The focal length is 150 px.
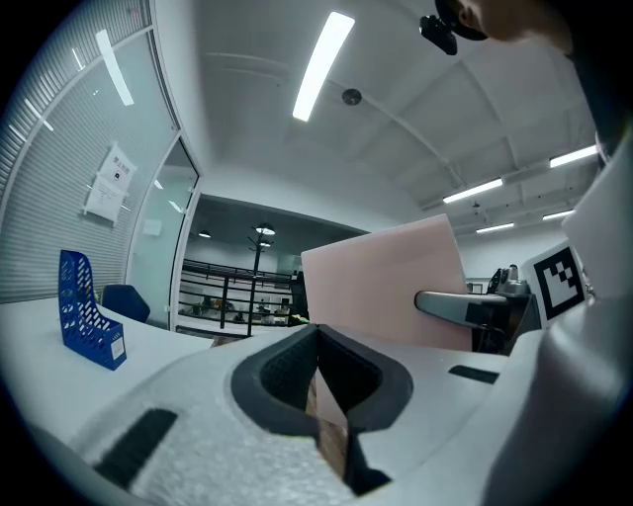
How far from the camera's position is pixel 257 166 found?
241.1 cm

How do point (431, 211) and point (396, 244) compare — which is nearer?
point (396, 244)

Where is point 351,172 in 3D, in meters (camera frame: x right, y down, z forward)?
(0.774, -1.779, 3.068)

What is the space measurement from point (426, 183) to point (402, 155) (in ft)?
3.910

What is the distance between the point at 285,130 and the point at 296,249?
138.46 inches

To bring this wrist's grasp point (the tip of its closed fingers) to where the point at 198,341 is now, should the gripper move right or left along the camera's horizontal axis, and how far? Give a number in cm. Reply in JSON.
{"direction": "left", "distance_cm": 57.4}

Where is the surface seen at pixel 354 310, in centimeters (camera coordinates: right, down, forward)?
(5.2, 8.2, 19.4)

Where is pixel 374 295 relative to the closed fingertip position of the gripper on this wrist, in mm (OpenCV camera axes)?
(67, 5, 74)

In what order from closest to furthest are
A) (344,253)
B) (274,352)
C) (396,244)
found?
(274,352) < (396,244) < (344,253)

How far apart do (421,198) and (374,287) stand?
493.3cm

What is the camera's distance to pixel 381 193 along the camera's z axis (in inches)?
130.72

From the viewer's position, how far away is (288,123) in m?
2.159

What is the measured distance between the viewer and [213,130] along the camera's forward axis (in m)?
1.644

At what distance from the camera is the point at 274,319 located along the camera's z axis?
102.96 inches

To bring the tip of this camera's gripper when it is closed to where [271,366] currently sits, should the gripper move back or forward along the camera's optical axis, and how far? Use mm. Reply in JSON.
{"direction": "back", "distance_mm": 49}

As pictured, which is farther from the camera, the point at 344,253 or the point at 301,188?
the point at 301,188

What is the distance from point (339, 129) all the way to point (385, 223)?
222.2 centimetres

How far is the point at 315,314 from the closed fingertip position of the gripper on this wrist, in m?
0.121

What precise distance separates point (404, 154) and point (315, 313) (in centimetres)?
371.7

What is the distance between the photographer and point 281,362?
68 mm

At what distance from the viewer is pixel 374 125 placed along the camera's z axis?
211.4 centimetres

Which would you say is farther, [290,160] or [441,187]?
[441,187]

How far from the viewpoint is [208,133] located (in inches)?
61.41

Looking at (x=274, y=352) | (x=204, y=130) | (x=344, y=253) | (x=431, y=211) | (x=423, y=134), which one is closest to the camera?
(x=274, y=352)

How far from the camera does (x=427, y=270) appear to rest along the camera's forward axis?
6.03 inches

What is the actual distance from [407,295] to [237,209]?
165.90 inches

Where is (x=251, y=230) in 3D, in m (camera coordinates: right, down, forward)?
(-1.886, -0.604, 4.082)
